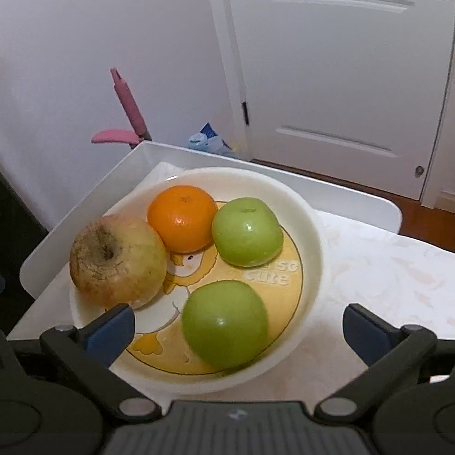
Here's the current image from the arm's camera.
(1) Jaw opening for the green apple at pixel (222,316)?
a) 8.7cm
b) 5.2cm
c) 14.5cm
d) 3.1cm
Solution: b
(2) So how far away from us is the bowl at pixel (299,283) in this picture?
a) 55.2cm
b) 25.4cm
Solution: b
